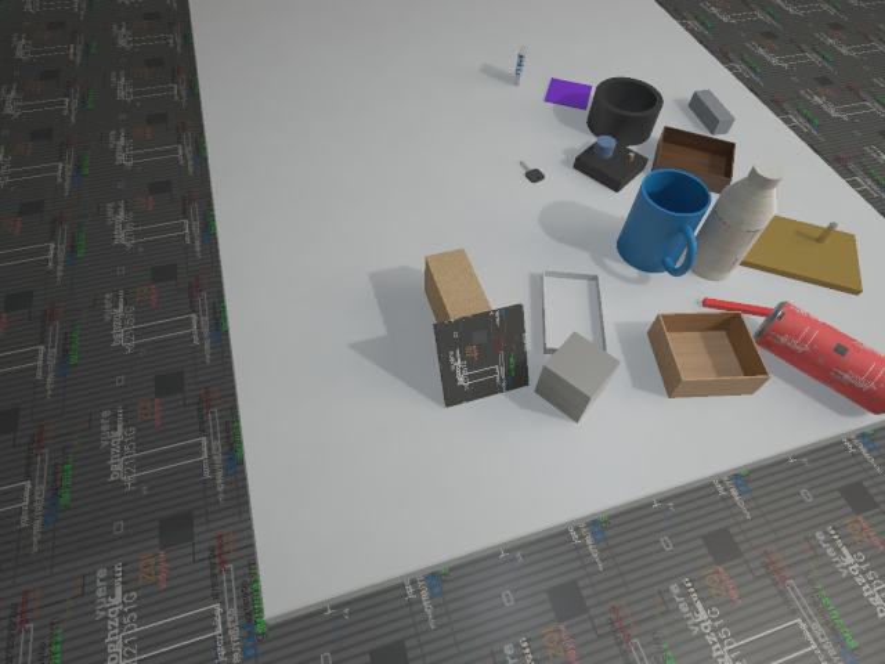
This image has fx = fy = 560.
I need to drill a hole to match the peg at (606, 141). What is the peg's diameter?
2.6cm
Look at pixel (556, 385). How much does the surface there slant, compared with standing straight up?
0°
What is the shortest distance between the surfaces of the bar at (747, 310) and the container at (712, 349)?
2.8cm
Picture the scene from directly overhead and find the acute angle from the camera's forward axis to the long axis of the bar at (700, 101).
18°
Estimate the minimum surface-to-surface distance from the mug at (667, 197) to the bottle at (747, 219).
0.8cm
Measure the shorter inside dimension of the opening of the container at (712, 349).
7.6cm
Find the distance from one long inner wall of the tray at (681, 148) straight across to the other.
7.9cm
